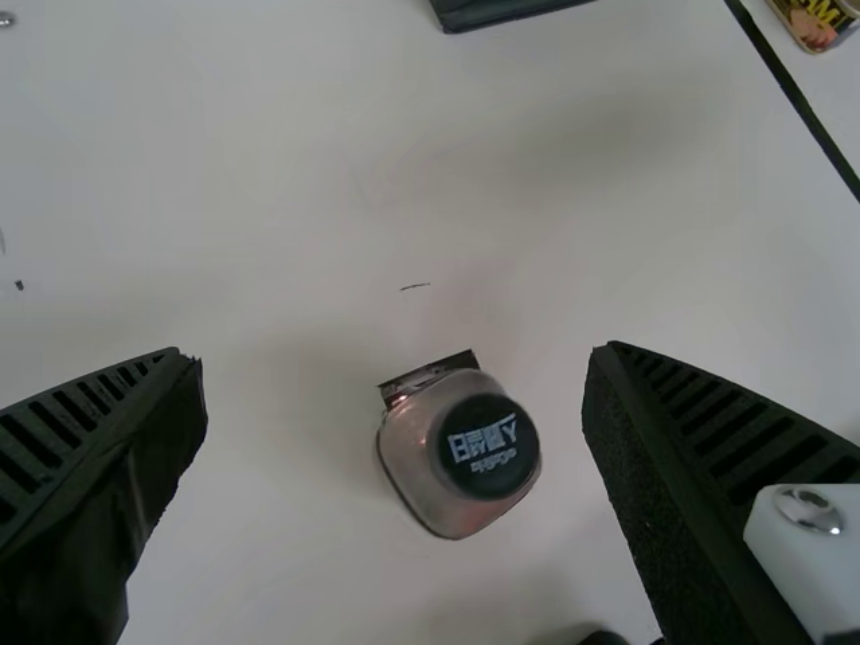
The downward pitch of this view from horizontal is 73 degrees.
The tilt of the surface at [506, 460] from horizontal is 9 degrees.
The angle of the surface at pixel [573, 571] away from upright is 90 degrees.
